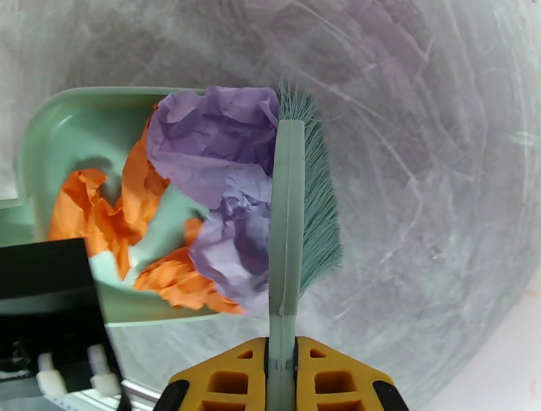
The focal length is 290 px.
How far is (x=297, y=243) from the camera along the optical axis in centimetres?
7.5

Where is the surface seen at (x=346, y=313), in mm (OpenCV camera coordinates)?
(58, 91, 223)

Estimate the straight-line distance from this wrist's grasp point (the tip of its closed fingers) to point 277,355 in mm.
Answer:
20

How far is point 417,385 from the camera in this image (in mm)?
317

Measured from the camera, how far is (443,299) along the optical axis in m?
0.253

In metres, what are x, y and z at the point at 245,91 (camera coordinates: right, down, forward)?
(-0.014, -0.050, 0.118)

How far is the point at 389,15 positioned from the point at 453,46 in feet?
0.217

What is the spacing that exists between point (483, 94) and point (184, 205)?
0.260m

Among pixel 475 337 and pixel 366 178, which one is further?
pixel 475 337

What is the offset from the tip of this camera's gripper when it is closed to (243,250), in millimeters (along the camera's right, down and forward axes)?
(-18, -29, 34)

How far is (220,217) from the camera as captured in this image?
0.411ft

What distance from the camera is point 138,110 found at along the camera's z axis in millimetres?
139

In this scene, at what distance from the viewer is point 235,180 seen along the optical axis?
0.387 feet

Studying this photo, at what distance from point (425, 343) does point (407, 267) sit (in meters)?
0.138

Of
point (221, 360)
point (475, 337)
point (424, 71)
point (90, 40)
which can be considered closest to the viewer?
point (221, 360)

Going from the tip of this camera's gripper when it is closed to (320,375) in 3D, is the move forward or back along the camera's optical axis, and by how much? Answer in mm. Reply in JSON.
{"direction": "back", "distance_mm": 21}

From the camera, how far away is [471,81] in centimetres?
17.9

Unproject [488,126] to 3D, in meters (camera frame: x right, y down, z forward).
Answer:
(0.193, -0.073, 0.197)

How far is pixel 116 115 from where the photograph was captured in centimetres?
13.5

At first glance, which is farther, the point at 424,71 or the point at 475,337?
the point at 475,337

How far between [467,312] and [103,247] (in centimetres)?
38.5

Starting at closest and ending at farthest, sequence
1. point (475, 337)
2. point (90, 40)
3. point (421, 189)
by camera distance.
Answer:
point (90, 40)
point (421, 189)
point (475, 337)

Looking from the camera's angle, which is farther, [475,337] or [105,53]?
[475,337]

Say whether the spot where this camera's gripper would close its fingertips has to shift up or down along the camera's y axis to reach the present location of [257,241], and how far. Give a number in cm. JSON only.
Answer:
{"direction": "up", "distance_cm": 3.4}

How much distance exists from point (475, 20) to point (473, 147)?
123 mm

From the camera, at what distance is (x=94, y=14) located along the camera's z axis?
0.371ft

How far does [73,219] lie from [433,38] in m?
0.271
